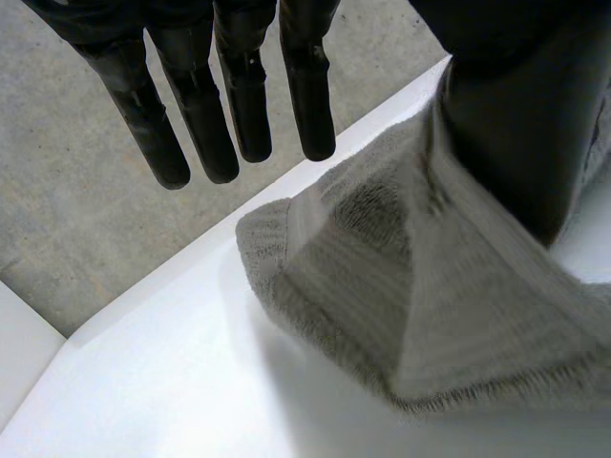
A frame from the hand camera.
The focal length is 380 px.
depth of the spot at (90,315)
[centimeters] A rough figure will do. Roughly 60 centimeters from the viewpoint.
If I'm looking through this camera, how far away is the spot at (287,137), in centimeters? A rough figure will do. It's 62 centimeters away.
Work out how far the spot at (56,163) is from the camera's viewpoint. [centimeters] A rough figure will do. Approximately 55 centimeters.
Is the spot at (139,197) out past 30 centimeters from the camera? yes
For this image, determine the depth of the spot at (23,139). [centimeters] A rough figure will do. Roughly 53 centimeters.
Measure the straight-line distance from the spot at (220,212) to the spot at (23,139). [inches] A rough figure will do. 12 inches
